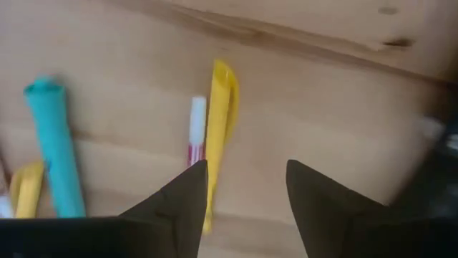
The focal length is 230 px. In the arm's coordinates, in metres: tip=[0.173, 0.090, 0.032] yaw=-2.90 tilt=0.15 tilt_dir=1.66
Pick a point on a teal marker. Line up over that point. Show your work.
Teal marker: pixel (54, 143)
Spot straight below the gripper: (245, 125)
Gap right in the image ≈ -0.116 m
Gap up in the image ≈ -0.005 m
Image right, in the arm's axes = (cos(yaw), sin(yaw)) = (cos(-2.90), sin(-2.90)) = (-0.971, -0.239)
Image up, in the arm's axes = (-sin(yaw), cos(yaw)) = (0.239, -0.971)
Move = gap right · image right + gap up · image up = -0.116 · (-0.971, -0.239) + (-0.005) · (0.239, -0.971) = (0.111, 0.033) m
Target = tip + move = (0.173, 0.090) + (0.111, 0.033) = (0.284, 0.123) m
Length of the move = √(0.111² + 0.033²) = 0.116 m
Already lined up (within 0.02 m)? 0.116 ≥ 0.02, so no
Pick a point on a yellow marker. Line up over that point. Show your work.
Yellow marker: pixel (220, 122)
Spot straight below the gripper: (245, 125)
Gap right in the image ≈ -0.016 m
Gap up in the image ≈ 0.006 m
Image right, in the arm's axes = (cos(yaw), sin(yaw)) = (cos(-2.90), sin(-2.90)) = (-0.971, -0.239)
Image up, in the arm's axes = (-sin(yaw), cos(yaw)) = (0.239, -0.971)
Move = gap right · image right + gap up · image up = -0.016 · (-0.971, -0.239) + 0.006 · (0.239, -0.971) = (0.017, -0.002) m
Target = tip + move = (0.173, 0.090) + (0.017, -0.002) = (0.190, 0.088) m
Length of the move = √(0.017² + (-0.002)²) = 0.017 m
Already lined up (within 0.02 m)? 0.017 < 0.02, so yes
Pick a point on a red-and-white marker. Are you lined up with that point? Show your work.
Red-and-white marker: pixel (196, 129)
Spot straight below the gripper: (245, 125)
Gap right in the image ≈ -0.031 m
Gap up in the image ≈ -0.002 m
Image right, in the arm's axes = (cos(yaw), sin(yaw)) = (cos(-2.90), sin(-2.90)) = (-0.971, -0.239)
Image up, in the arm's axes = (-sin(yaw), cos(yaw)) = (0.239, -0.971)
Move = gap right · image right + gap up · image up = -0.031 · (-0.971, -0.239) + (-0.002) · (0.239, -0.971) = (0.030, 0.009) m
Target = tip + move = (0.173, 0.090) + (0.030, 0.009) = (0.203, 0.099) m
Length of the move = √(0.030² + 0.009²) = 0.031 m
Lined up (within 0.02 m)? 0.031 ≥ 0.02, so no
